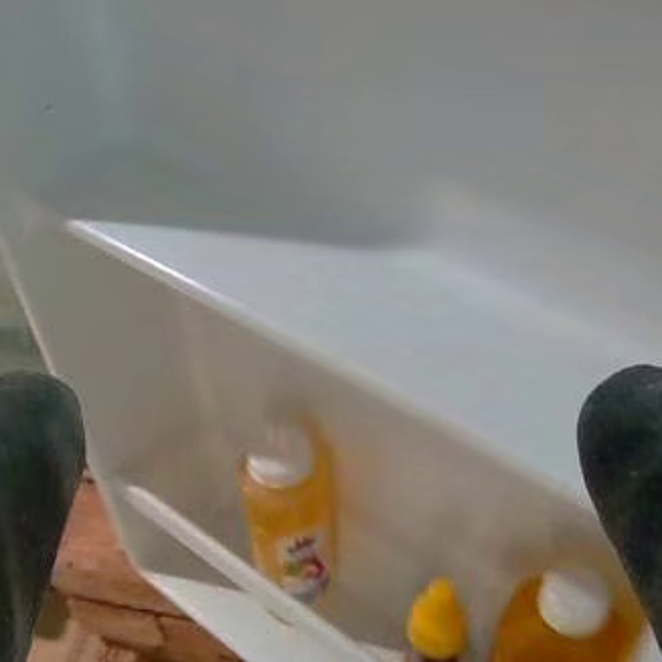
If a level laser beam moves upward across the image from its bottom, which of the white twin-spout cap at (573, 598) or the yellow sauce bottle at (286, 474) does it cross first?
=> the white twin-spout cap
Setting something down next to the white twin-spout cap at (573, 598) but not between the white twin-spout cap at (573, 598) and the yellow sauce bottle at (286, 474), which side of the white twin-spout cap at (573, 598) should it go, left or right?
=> right
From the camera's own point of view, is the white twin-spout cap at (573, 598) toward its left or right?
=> right
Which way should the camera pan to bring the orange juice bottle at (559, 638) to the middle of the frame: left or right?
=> right
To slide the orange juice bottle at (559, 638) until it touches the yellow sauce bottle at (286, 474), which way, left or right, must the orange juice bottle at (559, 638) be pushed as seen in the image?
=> left
